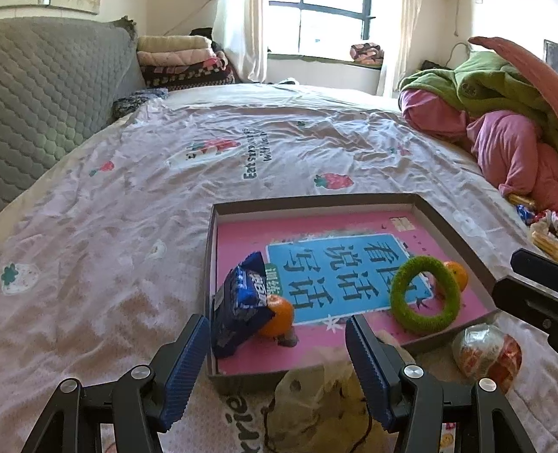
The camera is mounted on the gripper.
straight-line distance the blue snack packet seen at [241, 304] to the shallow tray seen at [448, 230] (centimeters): 29.2
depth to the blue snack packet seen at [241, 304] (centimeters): 17.9
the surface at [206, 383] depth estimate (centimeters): 17.8
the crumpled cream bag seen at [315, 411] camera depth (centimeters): 13.5
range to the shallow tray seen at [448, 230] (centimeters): 30.9
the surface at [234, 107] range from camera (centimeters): 83.6
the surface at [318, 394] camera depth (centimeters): 13.6
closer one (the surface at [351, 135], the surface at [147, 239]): surface at [147, 239]
